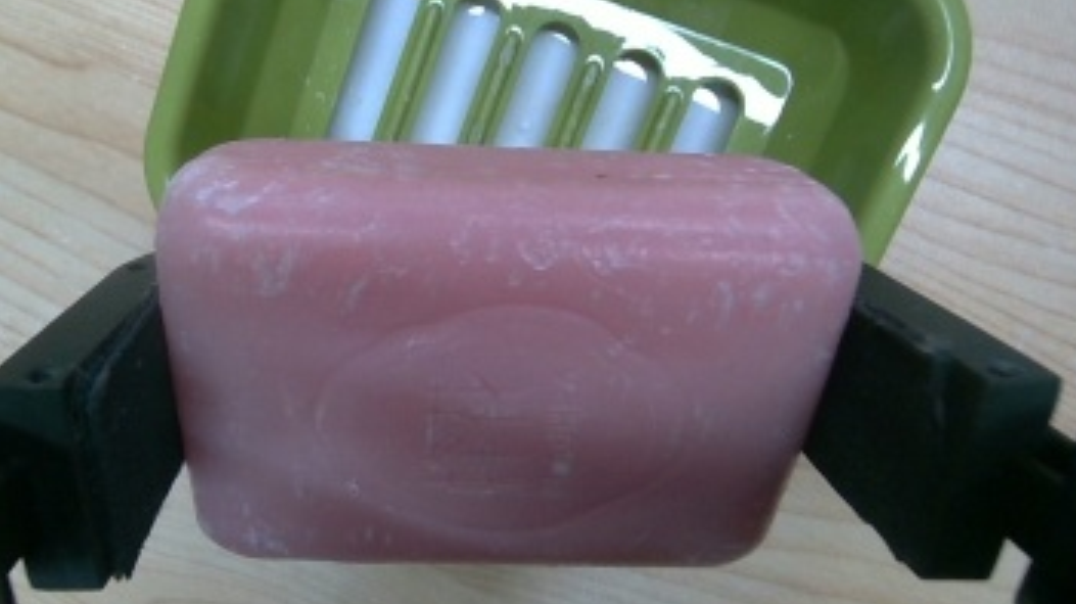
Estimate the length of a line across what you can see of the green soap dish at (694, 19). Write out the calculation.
Real size ≈ 12.8 cm
Edges: (179, 20), (961, 88)
Size in pixels = √((961 - 179)² + (88 - 20)²) = 785 px
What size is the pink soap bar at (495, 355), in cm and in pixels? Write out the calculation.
Real size ≈ 7.1 cm
Edges: (169, 345), (825, 366)
Size in pixels = √((825 - 169)² + (366 - 345)²) = 656 px
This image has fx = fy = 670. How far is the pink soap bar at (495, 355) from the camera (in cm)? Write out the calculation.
Distance from the camera = focal length × real size / size in pixels = 670 × 7.1 / 656 = 7.3 cm
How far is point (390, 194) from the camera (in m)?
0.065
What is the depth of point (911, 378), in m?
0.066
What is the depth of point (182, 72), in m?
0.117
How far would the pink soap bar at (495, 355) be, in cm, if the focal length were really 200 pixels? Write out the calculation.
Distance from the camera = focal length × real size / size in pixels = 200 × 7.1 / 656 = 2.2 cm
